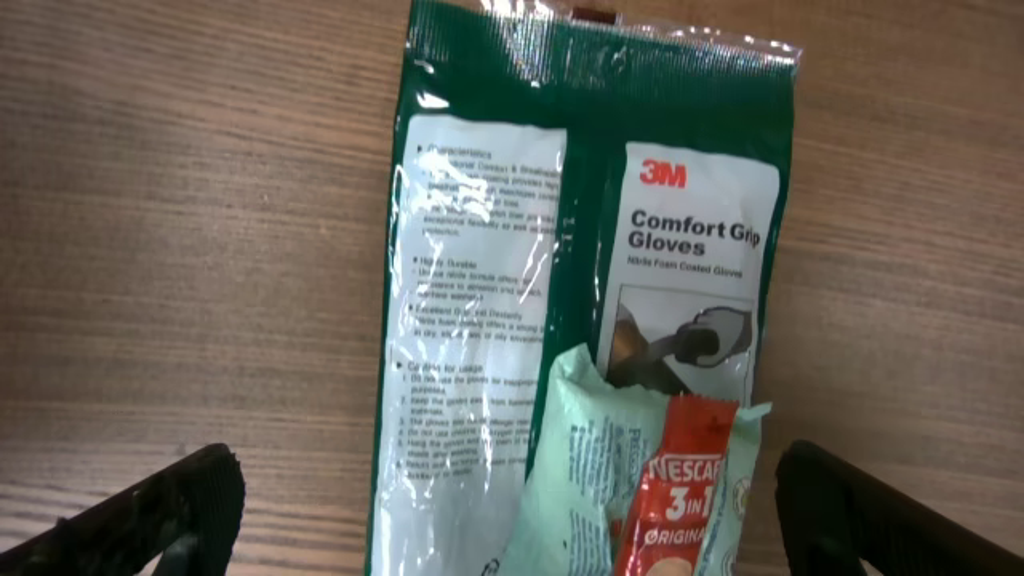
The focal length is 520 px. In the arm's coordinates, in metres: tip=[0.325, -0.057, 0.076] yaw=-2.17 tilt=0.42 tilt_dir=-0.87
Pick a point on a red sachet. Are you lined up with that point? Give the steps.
Red sachet: pixel (669, 511)
Spot straight below the gripper: (481, 382)
Gap right in the picture ≈ 0.045 m
Gap up in the picture ≈ -0.024 m
Picture right, in the arm's axes = (cos(yaw), sin(yaw)) = (cos(-2.17), sin(-2.17)) = (-0.564, -0.826)
Picture up, in the arm's axes = (-sin(yaw), cos(yaw)) = (0.826, -0.564)
Move = gap right × picture right + gap up × picture up = 0.045 × (-0.564, -0.826) + (-0.024) × (0.826, -0.564) = (-0.045, -0.024) m
New position = tip + move = (0.325, -0.057) + (-0.045, -0.024) = (0.280, -0.081) m
Distance to move = √((-0.045)² + (-0.024)²) = 0.051 m
Lined up (within 0.02 m)? 0.051 ≥ 0.02, so no
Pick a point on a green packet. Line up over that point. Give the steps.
Green packet: pixel (596, 135)
Spot straight below the gripper: (481, 382)
Gap right in the picture ≈ 0.037 m
Gap up in the picture ≈ 0.081 m
Picture right, in the arm's axes = (cos(yaw), sin(yaw)) = (cos(-2.17), sin(-2.17)) = (-0.564, -0.826)
Picture up, in the arm's axes = (-sin(yaw), cos(yaw)) = (0.826, -0.564)
Move = gap right × picture right + gap up × picture up = 0.037 × (-0.564, -0.826) + 0.081 × (0.826, -0.564) = (0.046, -0.076) m
New position = tip + move = (0.325, -0.057) + (0.046, -0.076) = (0.371, -0.133) m
Distance to move = √(0.046² + (-0.076)²) = 0.089 m
Lined up before the move (within 0.02 m)? 0.089 ≥ 0.02, so no
